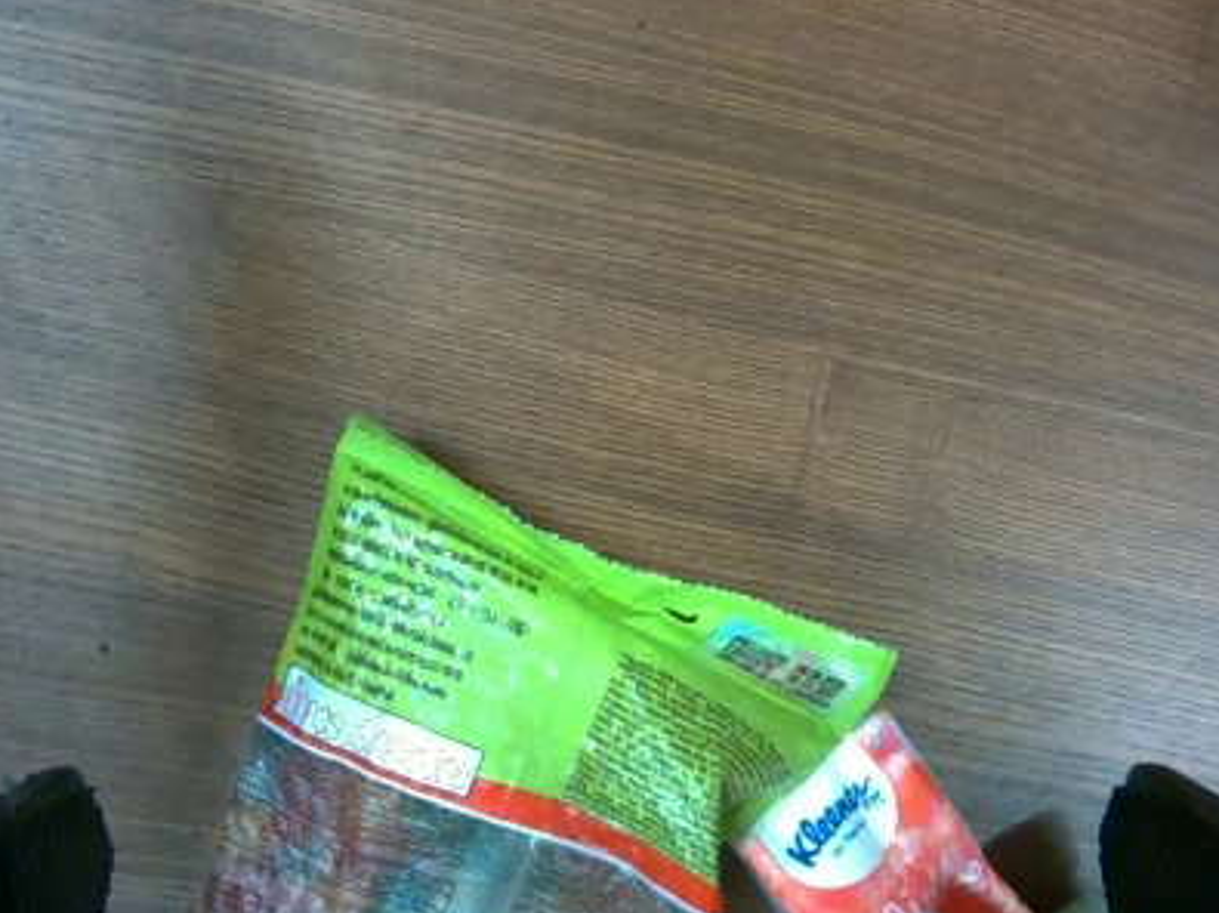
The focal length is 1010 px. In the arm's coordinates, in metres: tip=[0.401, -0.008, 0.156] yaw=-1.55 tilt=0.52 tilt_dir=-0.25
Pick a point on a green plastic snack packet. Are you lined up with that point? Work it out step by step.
Green plastic snack packet: pixel (550, 714)
Spot straight below the gripper: (518, 642)
Offset right in the image: about 0.008 m
Offset up in the image: about -0.015 m
Image right, in the arm's axes = (cos(yaw), sin(yaw)) = (cos(-1.55), sin(-1.55)) = (0.021, -1.000)
Image up, in the arm's axes = (-sin(yaw), cos(yaw)) = (1.000, 0.021)
Move = offset right * image right + offset up * image up = 0.008 * (0.021, -1.000) + (-0.015) * (1.000, 0.021) = (-0.015, -0.008) m
New position = tip + move = (0.401, -0.008) + (-0.015, -0.008) = (0.386, -0.016) m
Distance to move = sqrt((-0.015)^2 + (-0.008)^2) = 0.017 m
Lined up (within 0.02 m)? 0.017 < 0.02, so yes
